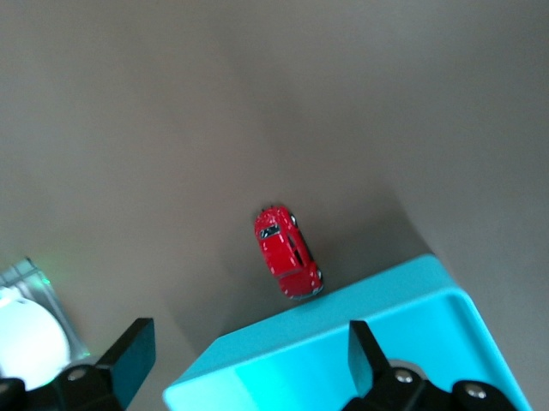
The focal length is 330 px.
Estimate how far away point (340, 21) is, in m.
0.286
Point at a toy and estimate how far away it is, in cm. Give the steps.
Pixel: (287, 252)
Endpoints: (265, 209), (307, 297)
Size in the image = sqrt((307 - 265)**2 + (297 - 209)**2) = 98 px
Physical size ~ 9.7 cm
Depth = focal length * physical size / size in the image = 330 * 9.7 / 98 = 32.7 cm
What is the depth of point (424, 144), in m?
0.289
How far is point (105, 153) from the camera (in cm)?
37.6
